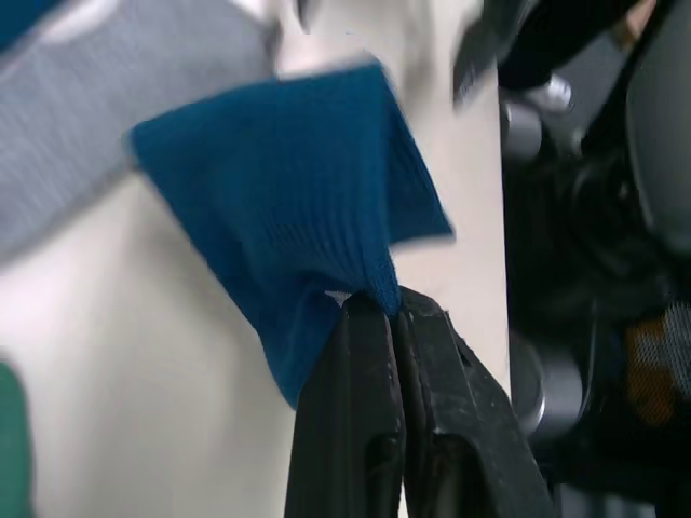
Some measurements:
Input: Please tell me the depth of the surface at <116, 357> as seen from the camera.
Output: 0.17 m
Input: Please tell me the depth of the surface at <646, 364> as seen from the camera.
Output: 0.33 m
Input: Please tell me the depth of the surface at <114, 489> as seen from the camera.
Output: 0.16 m
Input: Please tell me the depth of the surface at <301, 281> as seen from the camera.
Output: 0.11 m
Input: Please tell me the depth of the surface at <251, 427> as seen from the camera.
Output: 0.17 m
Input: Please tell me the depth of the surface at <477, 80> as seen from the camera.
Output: 0.20 m
